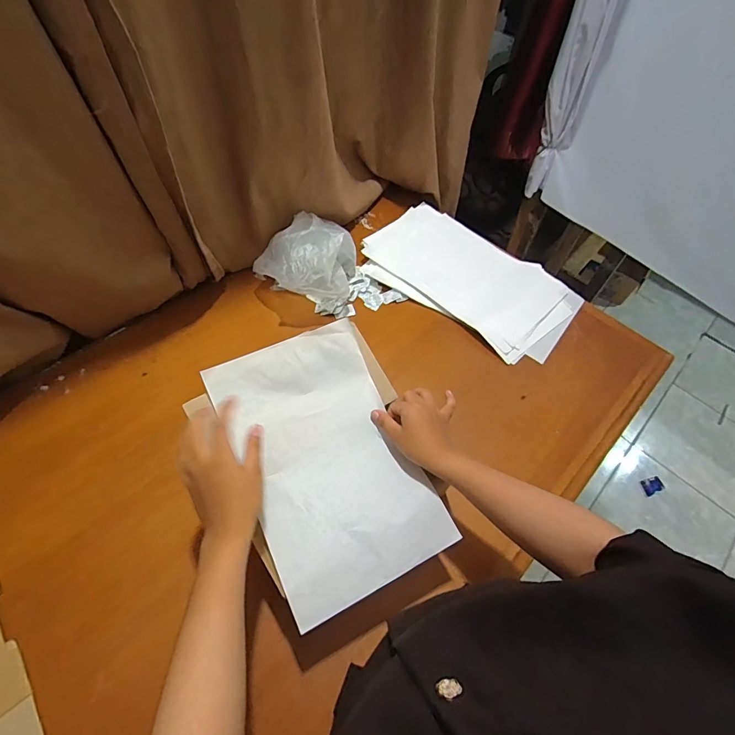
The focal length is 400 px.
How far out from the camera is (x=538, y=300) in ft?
2.77

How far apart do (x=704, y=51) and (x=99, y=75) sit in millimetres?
1018

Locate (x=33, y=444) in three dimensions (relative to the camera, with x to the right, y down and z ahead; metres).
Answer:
(-0.515, 0.119, 0.622)

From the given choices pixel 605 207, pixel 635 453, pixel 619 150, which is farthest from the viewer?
pixel 635 453

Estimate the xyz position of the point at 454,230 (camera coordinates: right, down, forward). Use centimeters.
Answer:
(20.2, -31.6, 92.8)

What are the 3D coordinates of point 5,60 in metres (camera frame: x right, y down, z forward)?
(-0.371, -0.314, 0.412)

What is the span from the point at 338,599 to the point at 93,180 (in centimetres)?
61.4

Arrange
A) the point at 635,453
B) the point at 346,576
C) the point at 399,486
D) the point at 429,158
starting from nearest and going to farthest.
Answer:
the point at 346,576
the point at 399,486
the point at 429,158
the point at 635,453

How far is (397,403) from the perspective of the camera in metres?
0.56

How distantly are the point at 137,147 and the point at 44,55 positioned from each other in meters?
0.12

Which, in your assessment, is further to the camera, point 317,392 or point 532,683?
point 317,392

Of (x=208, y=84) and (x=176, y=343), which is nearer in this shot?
(x=208, y=84)

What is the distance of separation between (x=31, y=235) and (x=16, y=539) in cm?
41.3

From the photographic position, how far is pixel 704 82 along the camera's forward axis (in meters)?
0.79

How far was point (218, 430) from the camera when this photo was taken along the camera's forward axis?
0.43m

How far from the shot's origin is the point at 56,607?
51.7cm

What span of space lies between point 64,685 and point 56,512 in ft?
0.69

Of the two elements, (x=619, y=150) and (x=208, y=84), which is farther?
(x=619, y=150)

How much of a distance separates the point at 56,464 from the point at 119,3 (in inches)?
23.63

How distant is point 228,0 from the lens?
48.8cm

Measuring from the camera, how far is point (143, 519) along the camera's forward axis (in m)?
0.59

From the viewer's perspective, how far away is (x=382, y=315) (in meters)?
0.82

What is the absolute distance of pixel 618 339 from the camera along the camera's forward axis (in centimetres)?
79.5
